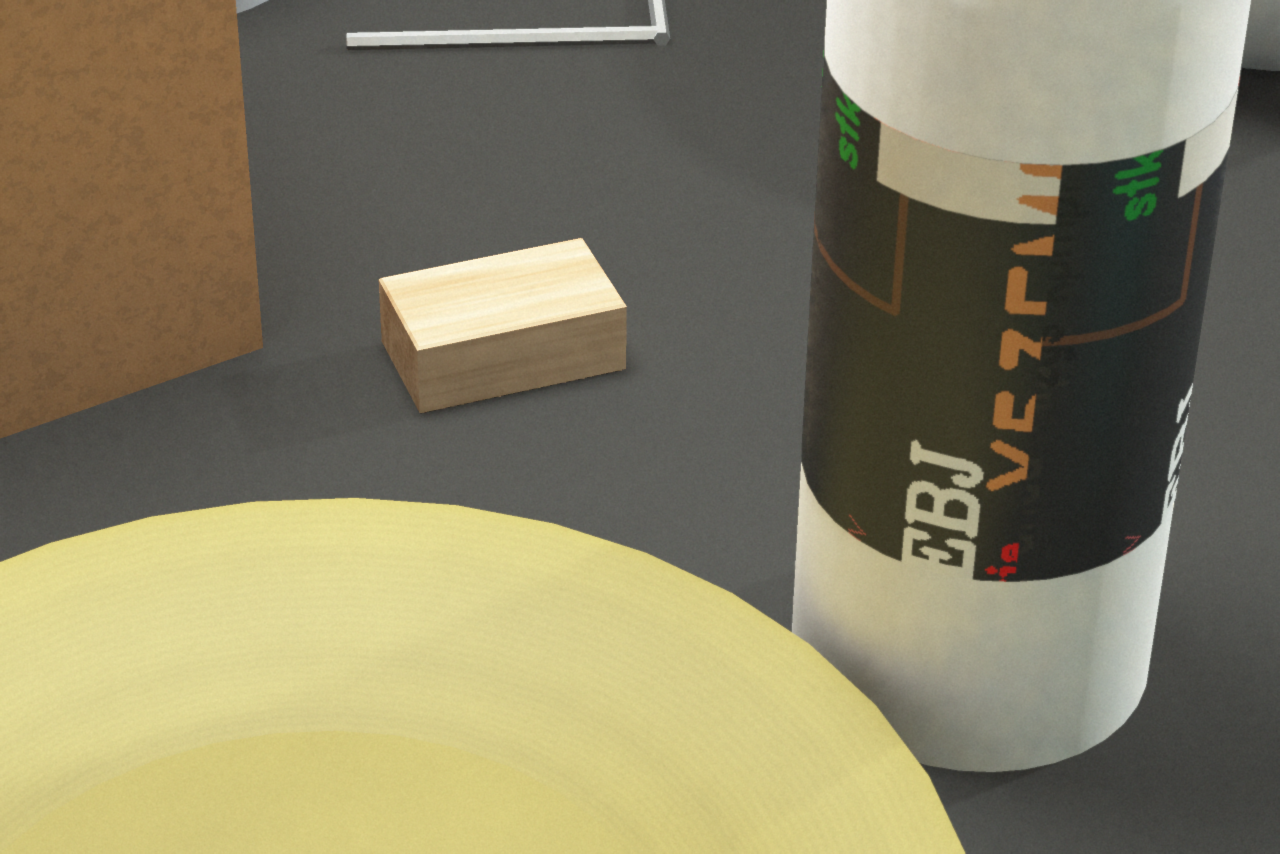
Operator: From the hex key located at [519, 36], how far is the block located at [502, 324] (centimeters)?
Robot: 12.7 centimeters
Operator: How far away from the viewer does the hex key located at [519, 36] sit (centimeters)?
Robot: 66.3 centimeters
Operator: Tell me which of the point at [971, 751] and the block located at [502, 324] is more distant from the lens.
Robot: the block located at [502, 324]
Operator: Estimate how far from the lens the point at [763, 434] is. [centimeters]
Robot: 55.4 centimeters
Operator: Give the depth of the point at [1049, 180] relative to the camera. [centimeters]
Robot: 41.6 centimeters
Operator: Depth of the point at [879, 208] from the viewer (centimeters)?
Robot: 43.1 centimeters
Operator: What distance separates the point at [1262, 339] from the camera (centimeters)?
Robot: 58.0 centimeters
